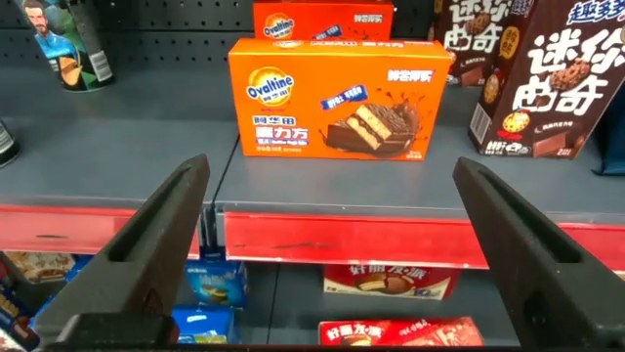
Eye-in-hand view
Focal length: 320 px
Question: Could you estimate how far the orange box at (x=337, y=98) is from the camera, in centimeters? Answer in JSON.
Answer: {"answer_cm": 25.6}

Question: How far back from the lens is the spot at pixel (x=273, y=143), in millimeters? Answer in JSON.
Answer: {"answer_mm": 286}

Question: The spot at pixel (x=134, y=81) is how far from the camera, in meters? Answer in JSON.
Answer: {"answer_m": 0.441}

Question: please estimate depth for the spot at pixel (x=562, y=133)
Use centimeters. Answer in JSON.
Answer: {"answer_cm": 28.9}

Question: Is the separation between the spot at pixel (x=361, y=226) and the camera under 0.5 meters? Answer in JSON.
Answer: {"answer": true}

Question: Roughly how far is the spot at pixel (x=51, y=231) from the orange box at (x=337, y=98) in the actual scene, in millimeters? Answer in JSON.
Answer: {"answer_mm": 261}

